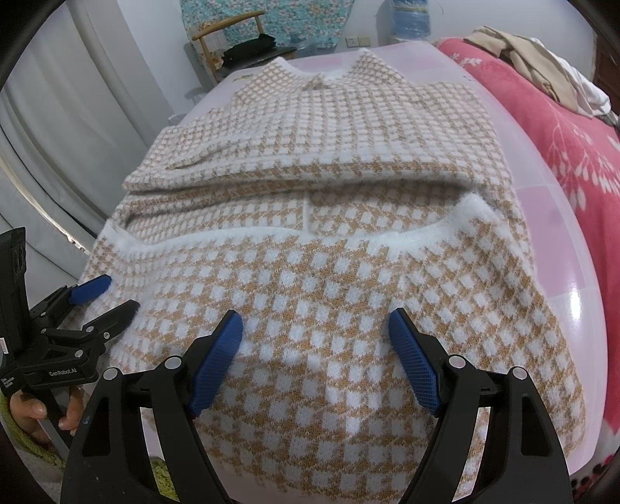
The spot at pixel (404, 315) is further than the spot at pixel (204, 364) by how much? 1 inch
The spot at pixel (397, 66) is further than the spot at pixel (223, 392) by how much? 9 inches
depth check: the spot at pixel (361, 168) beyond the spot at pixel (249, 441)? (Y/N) Y
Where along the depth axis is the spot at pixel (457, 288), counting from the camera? 4 inches
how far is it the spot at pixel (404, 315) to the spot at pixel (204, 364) 3 inches
